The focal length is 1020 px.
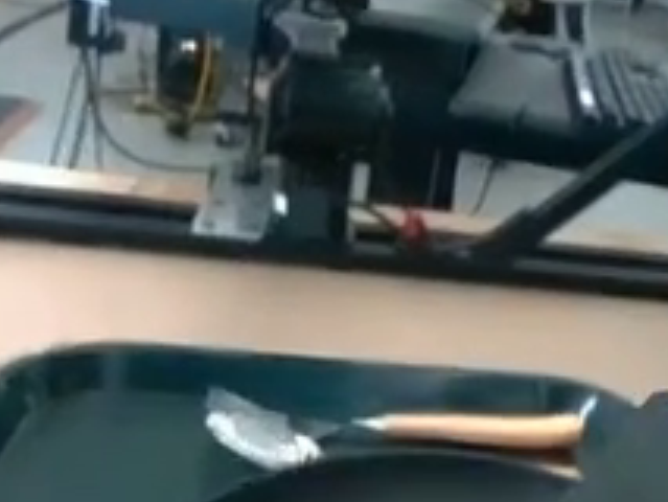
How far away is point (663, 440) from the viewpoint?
87mm

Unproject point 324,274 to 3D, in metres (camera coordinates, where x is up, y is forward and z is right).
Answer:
(-0.018, 0.785, -0.004)

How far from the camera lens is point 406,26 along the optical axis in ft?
3.68

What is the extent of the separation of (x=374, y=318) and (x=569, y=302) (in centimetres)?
16.7

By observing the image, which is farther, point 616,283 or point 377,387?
point 616,283

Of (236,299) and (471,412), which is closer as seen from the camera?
(471,412)

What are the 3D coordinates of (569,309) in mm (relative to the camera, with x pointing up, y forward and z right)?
(-45, 774, 180)

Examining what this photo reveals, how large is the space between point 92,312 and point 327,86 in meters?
0.22

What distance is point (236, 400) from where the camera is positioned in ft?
1.92

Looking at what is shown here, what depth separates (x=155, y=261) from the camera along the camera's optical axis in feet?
2.56

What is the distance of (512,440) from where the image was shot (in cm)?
56.4

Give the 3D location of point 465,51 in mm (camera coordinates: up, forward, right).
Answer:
(225, 1155, 149)

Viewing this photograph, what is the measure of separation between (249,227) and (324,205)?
0.06 meters

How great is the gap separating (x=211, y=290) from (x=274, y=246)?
2.99 inches

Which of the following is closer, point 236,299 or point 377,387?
point 377,387

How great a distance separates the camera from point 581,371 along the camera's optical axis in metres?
0.67

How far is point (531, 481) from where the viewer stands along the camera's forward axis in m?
0.46

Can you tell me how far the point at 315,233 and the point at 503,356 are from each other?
0.625 ft

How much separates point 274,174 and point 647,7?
4171mm

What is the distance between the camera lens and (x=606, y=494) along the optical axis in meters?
0.07

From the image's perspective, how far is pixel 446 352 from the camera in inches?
26.79
